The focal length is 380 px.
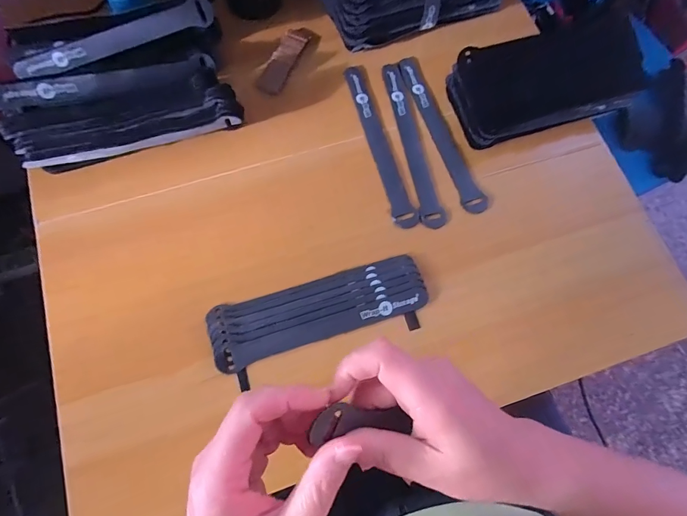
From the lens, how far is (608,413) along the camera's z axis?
2.772ft

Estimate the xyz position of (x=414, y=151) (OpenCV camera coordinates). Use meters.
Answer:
(0.077, -0.117, 0.413)

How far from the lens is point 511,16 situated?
50.4cm

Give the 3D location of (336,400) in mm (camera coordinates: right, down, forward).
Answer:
(-4, 73, 193)

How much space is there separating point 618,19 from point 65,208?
0.893m

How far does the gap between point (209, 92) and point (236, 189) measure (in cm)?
9.9

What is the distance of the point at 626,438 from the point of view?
2.738 ft

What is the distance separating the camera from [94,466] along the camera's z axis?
1.026 ft

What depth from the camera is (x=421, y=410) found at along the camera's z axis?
0.187m

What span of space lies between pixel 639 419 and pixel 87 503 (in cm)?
104.8

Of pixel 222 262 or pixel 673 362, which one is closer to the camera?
pixel 222 262

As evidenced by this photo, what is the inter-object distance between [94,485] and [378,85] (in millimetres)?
480

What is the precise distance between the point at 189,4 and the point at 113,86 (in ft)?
0.404

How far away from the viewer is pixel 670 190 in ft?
3.365

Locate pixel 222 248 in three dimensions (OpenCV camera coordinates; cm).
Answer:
(-13.1, -1.0, 40.7)

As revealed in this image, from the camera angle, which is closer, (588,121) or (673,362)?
(588,121)

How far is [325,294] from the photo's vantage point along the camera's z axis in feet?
1.177

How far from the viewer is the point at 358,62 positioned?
0.461 metres

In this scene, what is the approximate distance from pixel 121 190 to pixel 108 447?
256 millimetres

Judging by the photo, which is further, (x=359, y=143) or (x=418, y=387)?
(x=359, y=143)

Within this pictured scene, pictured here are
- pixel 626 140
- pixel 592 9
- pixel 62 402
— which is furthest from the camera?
pixel 592 9

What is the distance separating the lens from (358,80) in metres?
0.445

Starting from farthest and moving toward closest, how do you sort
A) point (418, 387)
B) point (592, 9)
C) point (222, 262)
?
point (592, 9) → point (222, 262) → point (418, 387)
